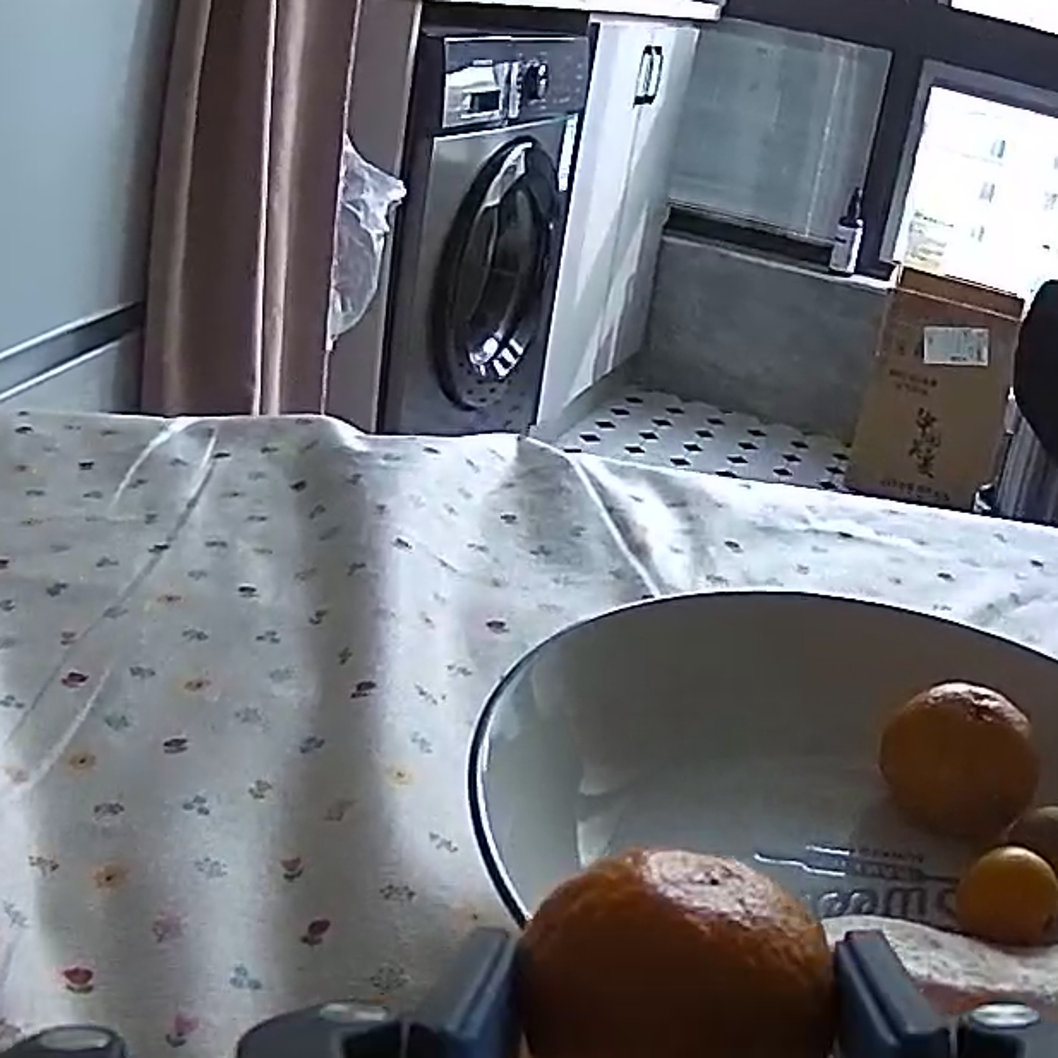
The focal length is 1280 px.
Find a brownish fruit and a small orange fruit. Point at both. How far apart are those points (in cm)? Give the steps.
Brownish fruit: at (674, 978), depth ≈ 12.8 cm
Small orange fruit: at (959, 760), depth ≈ 33.4 cm
Offset across the image ≈ 7.5 cm
Depth offset = 33.4 − 12.8 = 20.6 cm
Straight-line distance = √(offset across the image² + depth offset²) = √(7.5² + 20.6²) = 21.9 cm
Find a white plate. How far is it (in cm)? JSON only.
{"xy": [693, 722], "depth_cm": 34.8}
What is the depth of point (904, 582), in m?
0.506
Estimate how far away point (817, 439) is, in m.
2.827
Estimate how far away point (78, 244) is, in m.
1.021
